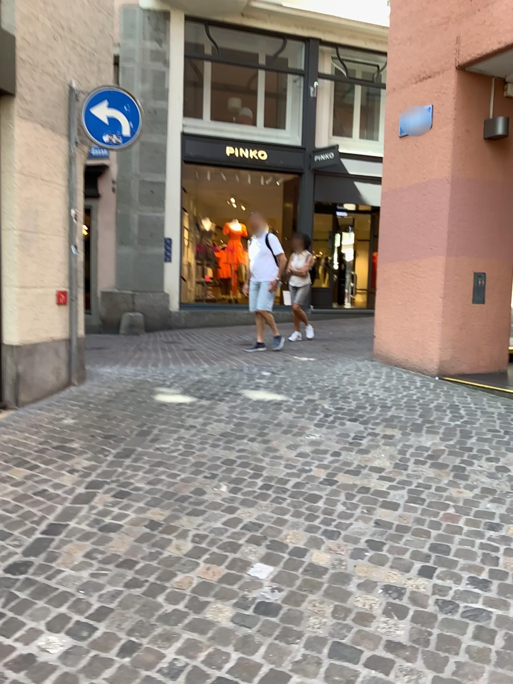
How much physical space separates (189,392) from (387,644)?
324cm

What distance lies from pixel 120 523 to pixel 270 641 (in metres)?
1.09

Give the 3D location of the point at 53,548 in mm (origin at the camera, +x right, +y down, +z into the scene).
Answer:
(-922, 938, 2590)

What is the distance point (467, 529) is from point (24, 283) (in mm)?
3757

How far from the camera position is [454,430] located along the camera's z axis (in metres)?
3.95

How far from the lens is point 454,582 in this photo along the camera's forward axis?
89.2 inches

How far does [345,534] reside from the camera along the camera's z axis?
2643mm

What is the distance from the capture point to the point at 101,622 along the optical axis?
6.88ft

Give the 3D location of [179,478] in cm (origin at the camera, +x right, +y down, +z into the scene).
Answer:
(-45, 79, 330)

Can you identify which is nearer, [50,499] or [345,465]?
[50,499]

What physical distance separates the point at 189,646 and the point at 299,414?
2.54 m

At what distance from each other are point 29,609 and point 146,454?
1509 mm

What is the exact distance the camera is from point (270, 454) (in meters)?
3.63

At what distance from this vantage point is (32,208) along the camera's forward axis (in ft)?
15.7

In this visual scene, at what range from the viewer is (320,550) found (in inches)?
99.1

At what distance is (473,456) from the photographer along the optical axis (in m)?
3.48

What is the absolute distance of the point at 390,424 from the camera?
4.11 m

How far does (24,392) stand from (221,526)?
2676mm

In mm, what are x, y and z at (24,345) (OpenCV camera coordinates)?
(-1913, 38, 4699)
